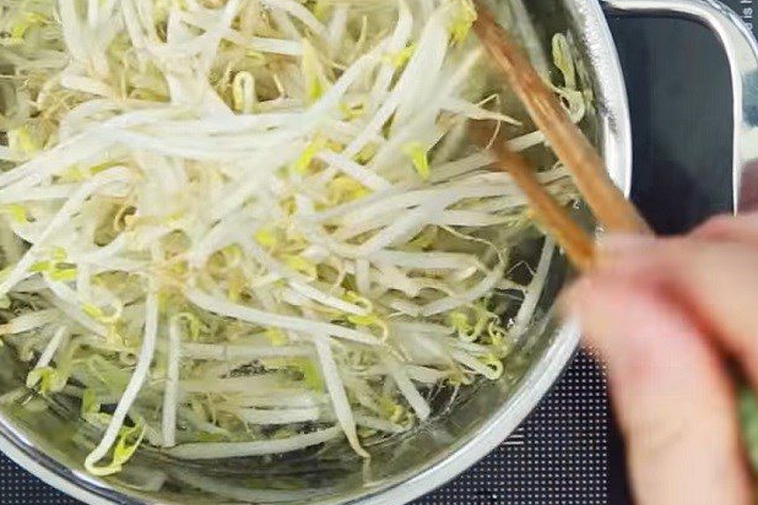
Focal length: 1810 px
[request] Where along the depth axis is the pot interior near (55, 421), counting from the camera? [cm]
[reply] ~54.8 cm
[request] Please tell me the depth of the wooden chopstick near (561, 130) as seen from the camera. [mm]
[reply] ~499 mm
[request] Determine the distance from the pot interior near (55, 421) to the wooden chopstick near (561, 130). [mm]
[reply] ~178 mm
